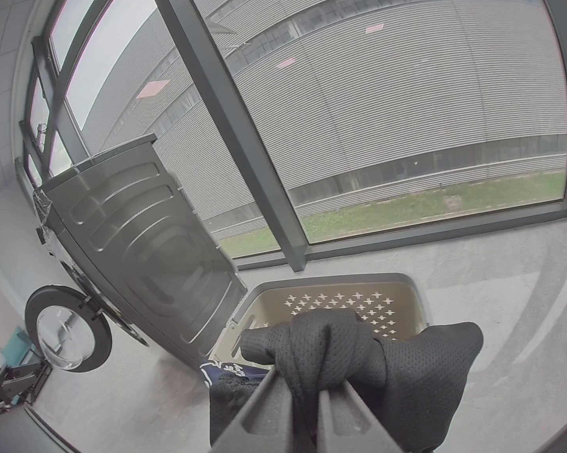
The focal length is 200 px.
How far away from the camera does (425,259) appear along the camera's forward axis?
732 millimetres

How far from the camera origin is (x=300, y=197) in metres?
1.009

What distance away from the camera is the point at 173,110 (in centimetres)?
91.7

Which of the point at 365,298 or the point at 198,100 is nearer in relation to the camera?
the point at 365,298

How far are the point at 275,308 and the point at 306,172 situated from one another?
25.39 inches

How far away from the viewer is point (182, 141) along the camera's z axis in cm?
100.5

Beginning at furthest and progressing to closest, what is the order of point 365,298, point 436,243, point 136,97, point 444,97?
point 136,97, point 436,243, point 444,97, point 365,298

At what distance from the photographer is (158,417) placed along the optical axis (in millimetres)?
568

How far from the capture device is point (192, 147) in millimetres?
1007

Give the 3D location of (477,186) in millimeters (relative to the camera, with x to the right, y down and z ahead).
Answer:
(840, -202, 670)

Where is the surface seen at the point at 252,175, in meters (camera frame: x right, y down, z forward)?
(-0.128, -0.212, 0.839)

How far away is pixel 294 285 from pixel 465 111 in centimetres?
89.3

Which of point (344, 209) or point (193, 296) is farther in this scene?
point (344, 209)

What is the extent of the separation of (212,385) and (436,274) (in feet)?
2.662

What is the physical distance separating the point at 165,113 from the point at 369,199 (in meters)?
1.124

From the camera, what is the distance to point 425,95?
591 millimetres

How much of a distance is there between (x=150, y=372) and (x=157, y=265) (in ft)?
2.613

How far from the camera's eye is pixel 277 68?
719 millimetres

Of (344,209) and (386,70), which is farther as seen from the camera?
(344,209)

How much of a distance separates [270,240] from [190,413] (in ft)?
3.120

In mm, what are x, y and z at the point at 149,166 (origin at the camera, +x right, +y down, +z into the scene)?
(-418, -195, 575)

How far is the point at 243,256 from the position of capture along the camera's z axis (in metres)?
1.378

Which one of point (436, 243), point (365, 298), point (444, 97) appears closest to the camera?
point (365, 298)
